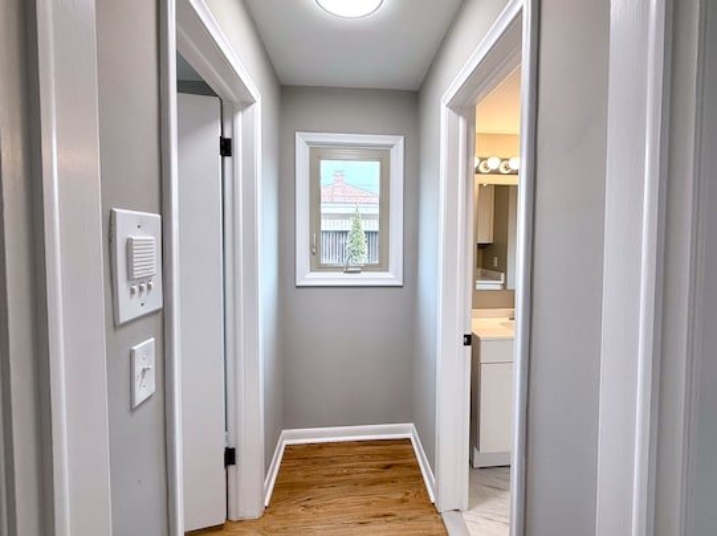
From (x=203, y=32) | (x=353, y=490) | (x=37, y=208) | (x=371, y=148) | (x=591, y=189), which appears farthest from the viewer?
(x=371, y=148)

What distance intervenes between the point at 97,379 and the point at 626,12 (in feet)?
3.07

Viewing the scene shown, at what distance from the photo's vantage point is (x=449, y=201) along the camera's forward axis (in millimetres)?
1652

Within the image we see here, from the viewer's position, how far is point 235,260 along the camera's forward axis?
161 centimetres

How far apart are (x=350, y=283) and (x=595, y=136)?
1.85 meters

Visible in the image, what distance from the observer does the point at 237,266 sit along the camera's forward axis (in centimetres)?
161

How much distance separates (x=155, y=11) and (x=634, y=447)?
1.21m

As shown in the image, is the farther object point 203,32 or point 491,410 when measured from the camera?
point 491,410

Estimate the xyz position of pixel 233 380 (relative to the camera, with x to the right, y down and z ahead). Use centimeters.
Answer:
(-56, 50, 166)

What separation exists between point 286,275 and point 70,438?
1891 mm

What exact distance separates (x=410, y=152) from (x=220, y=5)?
139 centimetres

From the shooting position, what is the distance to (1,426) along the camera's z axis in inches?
15.9

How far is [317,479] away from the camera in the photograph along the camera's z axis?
2082 mm

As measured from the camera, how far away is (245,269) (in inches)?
64.1

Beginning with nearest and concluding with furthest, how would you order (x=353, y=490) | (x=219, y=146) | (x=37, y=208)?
(x=37, y=208), (x=219, y=146), (x=353, y=490)

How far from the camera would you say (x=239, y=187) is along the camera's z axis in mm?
1583

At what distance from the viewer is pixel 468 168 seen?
1656mm

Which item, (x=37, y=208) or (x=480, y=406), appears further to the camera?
(x=480, y=406)

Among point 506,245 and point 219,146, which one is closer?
point 219,146

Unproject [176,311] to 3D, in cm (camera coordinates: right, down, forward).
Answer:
(-43, 10, 88)

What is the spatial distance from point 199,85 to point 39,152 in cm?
171

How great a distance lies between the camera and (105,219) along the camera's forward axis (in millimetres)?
646

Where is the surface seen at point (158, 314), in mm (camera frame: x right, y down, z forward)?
(-448, 103, 834)
